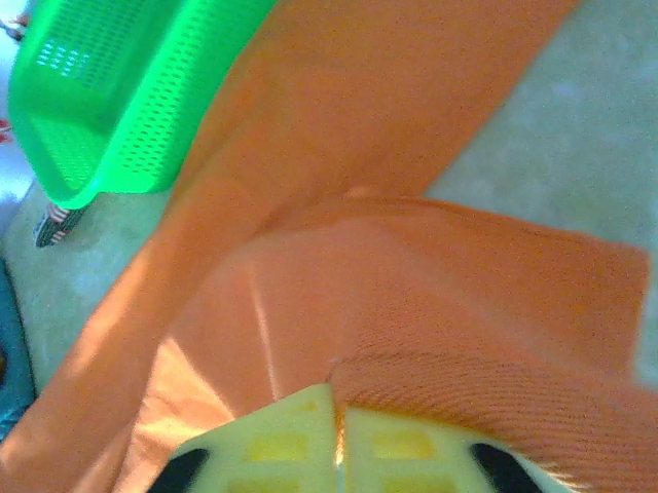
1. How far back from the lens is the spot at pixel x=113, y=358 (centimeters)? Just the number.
44.1
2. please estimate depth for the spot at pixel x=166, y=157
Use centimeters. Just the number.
39.2
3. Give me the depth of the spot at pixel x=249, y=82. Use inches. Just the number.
14.7
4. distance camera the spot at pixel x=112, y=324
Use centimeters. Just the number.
43.4
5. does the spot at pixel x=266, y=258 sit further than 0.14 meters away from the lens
yep
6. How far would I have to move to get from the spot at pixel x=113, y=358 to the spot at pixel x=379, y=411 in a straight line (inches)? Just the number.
17.8
